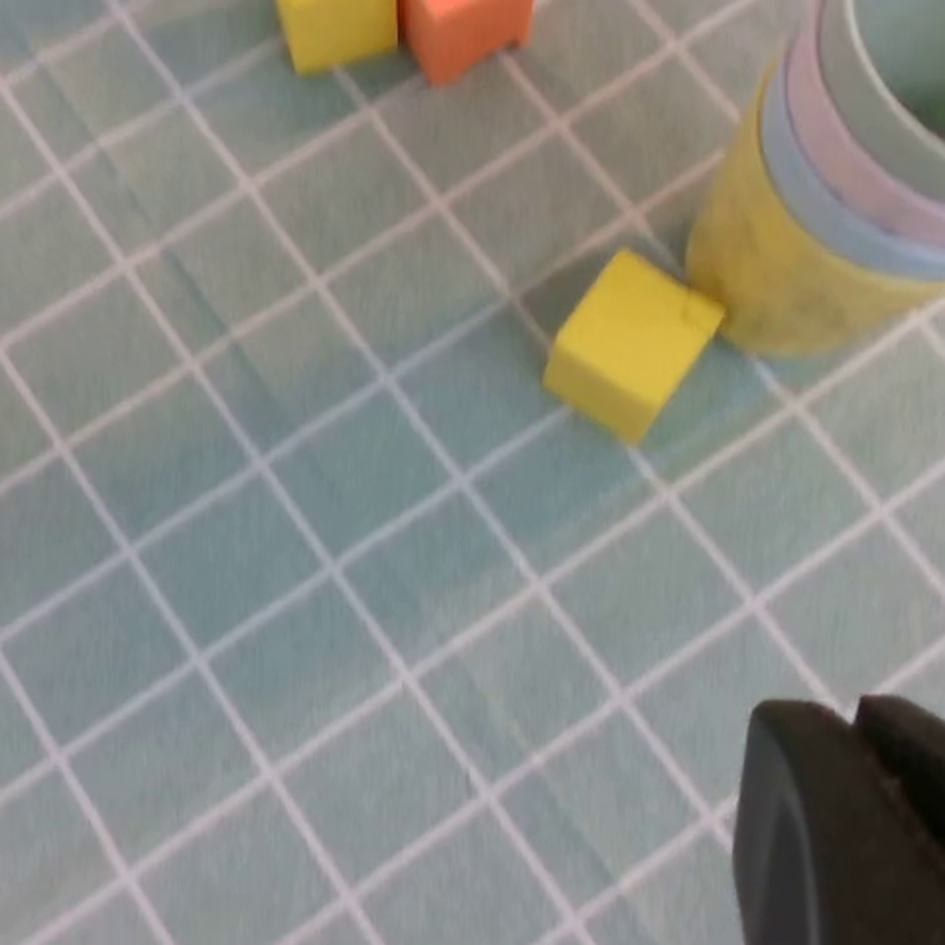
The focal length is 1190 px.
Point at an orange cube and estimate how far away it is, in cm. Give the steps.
Location: (449, 34)
Edges: (406, 42), (522, 42)
Size in the image = 522 - 406 = 116 px
True size ≈ 4.0 cm
Depth = focal length × true size / size in the image = 1190 × 4.0 / 116 = 41.0 cm
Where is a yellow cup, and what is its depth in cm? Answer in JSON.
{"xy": [796, 300], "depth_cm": 30.9}
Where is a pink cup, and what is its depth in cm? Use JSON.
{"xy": [853, 176], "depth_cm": 25.4}
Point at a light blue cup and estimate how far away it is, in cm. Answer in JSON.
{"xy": [825, 217], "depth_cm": 26.9}
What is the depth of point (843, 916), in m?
0.079
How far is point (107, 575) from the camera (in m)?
0.359
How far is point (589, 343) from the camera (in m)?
0.334
